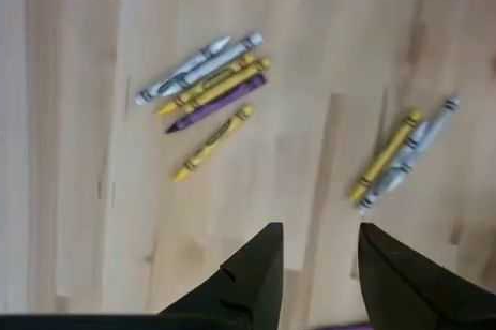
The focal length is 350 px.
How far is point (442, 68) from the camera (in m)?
0.28
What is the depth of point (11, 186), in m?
0.30
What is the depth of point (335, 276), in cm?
30.7
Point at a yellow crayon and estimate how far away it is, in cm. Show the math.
Location: (243, 115)
Endpoints: (174, 181), (251, 106)
Span in pixels = sqrt((251 - 174)**2 + (181 - 106)**2) = 107 px
Actual span ~ 9.1 cm
Distance = focal length * actual span / span in pixels = 350 * 9.1 / 107 = 29.8 cm
